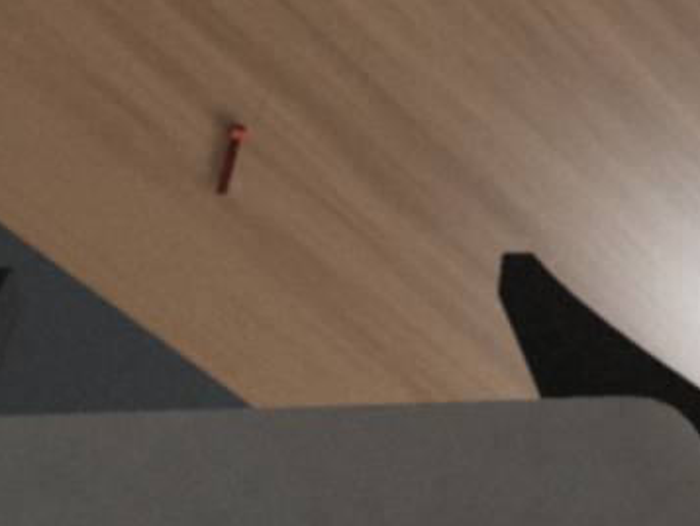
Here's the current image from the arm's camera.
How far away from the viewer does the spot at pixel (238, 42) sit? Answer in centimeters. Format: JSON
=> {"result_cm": 21.3}
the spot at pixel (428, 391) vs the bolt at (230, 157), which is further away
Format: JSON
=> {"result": "spot at pixel (428, 391)"}
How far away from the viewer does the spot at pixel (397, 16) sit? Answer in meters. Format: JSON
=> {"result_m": 0.215}
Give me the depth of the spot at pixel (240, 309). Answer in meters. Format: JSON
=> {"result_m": 0.252}
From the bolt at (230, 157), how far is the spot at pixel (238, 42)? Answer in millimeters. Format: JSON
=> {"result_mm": 31}
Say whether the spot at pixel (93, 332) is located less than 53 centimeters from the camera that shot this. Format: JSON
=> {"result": true}
